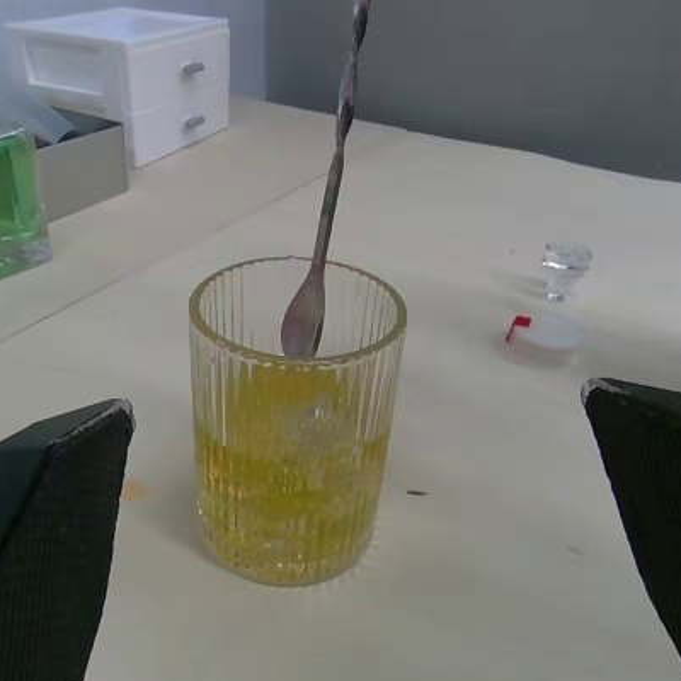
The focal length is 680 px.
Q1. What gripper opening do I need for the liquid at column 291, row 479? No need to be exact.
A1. 6 cm

